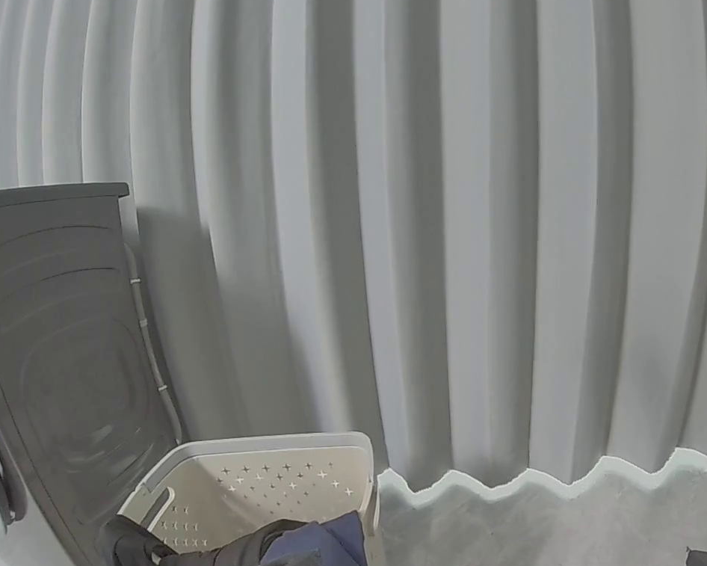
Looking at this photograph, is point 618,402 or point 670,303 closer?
point 670,303

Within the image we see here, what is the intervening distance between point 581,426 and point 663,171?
627 millimetres

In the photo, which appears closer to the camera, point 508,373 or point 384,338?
point 508,373

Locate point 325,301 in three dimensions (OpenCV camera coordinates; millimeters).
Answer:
(-62, 40, 897)

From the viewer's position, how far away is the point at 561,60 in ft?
2.27

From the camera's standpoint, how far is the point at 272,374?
1020 mm

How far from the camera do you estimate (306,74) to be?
0.82 metres

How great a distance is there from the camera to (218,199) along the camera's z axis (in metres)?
0.93

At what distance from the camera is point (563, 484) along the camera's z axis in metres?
0.81

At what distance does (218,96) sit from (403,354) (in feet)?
2.37

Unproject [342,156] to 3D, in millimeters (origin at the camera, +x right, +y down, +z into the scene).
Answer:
(-32, -276, 881)

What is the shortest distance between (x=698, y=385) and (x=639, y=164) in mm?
593

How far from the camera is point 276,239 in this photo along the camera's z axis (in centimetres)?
100.0

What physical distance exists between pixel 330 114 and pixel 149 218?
0.51 meters

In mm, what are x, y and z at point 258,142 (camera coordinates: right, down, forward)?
(-233, -331, 958)

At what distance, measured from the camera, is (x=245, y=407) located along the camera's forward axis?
1.00 metres

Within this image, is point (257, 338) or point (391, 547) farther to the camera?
point (257, 338)

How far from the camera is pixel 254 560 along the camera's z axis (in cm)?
39.7

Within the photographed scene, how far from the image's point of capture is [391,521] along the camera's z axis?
2.768 feet

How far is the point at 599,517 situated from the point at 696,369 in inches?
18.27

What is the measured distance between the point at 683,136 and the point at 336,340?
2.930 ft
